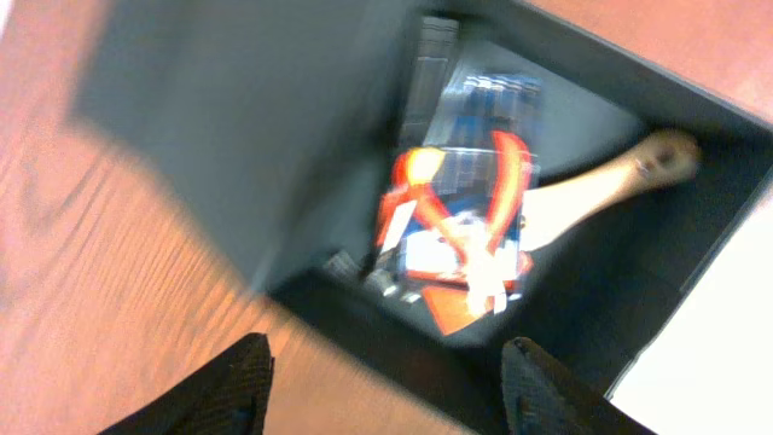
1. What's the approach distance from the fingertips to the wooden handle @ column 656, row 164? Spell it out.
fourteen centimetres
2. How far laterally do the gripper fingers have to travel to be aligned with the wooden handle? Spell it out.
fifteen centimetres right
